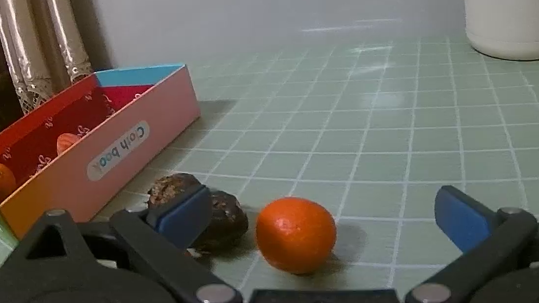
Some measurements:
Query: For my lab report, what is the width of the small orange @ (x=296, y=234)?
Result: 39 mm
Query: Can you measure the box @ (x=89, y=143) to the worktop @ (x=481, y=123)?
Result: 296 mm
